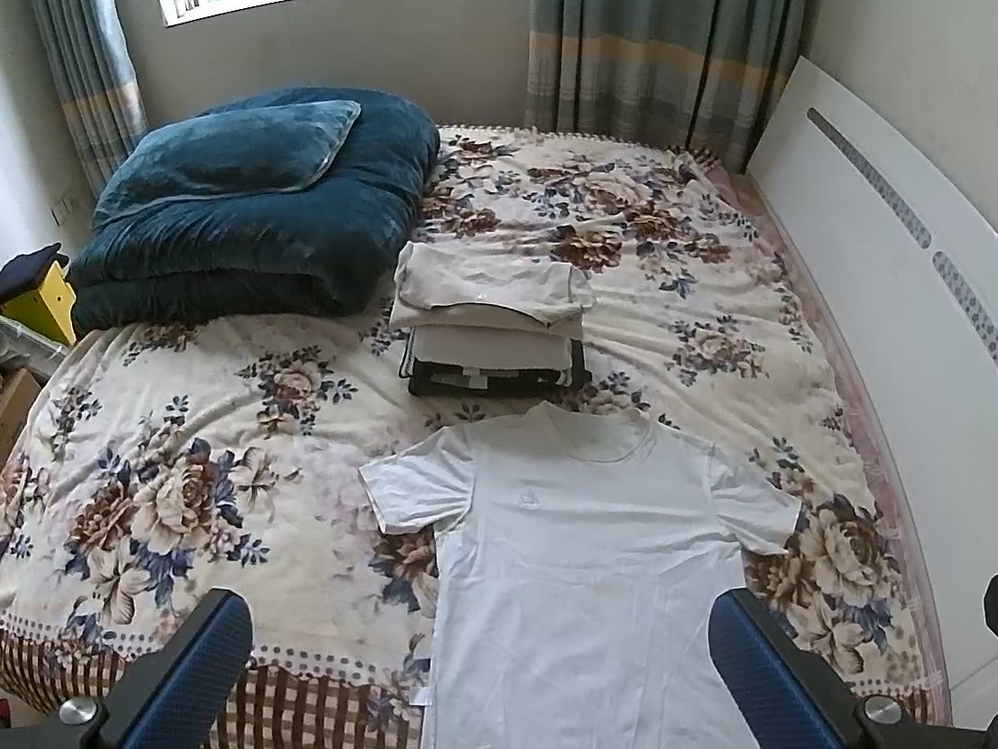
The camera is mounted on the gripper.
physical length of the small white garment seen at (452, 287): 338 mm
d(the small white garment seen at (452, 287), the fleecy floral blanket seen at (181, 462)): 546 mm
